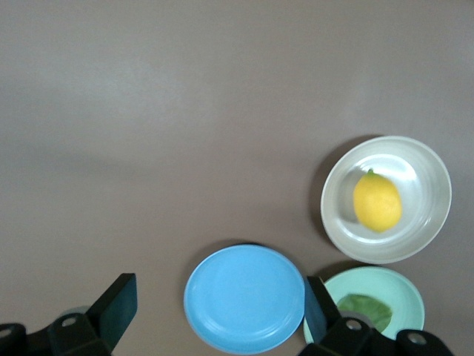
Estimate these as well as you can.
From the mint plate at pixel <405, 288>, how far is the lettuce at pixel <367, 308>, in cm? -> 7.0 cm
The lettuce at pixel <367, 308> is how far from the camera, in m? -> 0.481 m
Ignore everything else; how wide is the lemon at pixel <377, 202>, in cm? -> 7.4 cm
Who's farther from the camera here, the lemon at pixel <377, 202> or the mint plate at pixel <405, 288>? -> the mint plate
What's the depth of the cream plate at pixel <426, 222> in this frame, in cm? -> 44.6 cm
